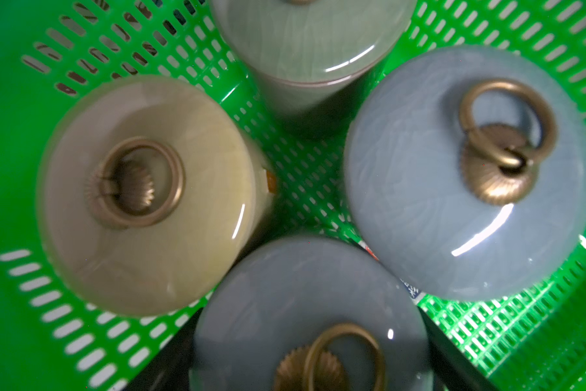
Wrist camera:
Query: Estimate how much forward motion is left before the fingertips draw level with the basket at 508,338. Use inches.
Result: 1.1 inches
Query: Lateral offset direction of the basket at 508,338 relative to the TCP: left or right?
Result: right
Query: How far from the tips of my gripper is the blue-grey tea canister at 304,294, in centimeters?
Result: 3.7 centimeters
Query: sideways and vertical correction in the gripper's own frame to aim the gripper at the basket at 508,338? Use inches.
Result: 5.3 inches right, then 2.4 inches down
